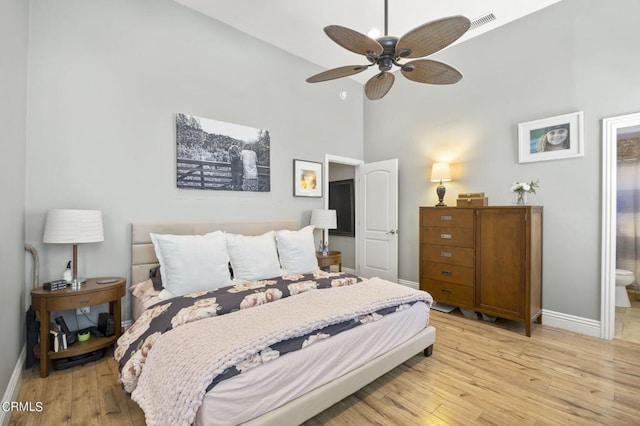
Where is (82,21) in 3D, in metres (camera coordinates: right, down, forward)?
(-2.11, -1.70, 2.58)

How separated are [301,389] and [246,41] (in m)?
3.80

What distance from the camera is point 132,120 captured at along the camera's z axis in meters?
2.83

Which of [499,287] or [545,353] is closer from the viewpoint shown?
[545,353]

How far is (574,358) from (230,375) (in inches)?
113

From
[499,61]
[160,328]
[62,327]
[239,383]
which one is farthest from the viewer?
[499,61]

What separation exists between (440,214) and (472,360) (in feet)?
5.56

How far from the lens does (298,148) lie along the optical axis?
13.7 ft

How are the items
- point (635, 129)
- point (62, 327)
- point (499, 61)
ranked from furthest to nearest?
point (499, 61) → point (635, 129) → point (62, 327)

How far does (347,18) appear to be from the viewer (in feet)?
10.7

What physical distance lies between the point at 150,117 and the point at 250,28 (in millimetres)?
1649

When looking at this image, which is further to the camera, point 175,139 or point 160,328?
point 175,139

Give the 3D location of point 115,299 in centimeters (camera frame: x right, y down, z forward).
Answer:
(-167, 71, 238)

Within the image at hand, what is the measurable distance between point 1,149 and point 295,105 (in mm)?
3084

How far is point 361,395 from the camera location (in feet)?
6.51

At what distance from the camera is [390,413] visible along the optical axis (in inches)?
71.2

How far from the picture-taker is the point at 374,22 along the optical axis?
3357 millimetres

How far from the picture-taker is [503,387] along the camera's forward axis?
6.84 ft

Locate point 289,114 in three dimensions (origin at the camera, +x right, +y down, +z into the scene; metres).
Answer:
(-0.43, -1.38, 4.07)

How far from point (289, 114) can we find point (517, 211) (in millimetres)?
3006

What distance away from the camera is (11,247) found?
1.93 meters

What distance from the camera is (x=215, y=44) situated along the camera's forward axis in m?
3.37

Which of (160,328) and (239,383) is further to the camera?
(160,328)
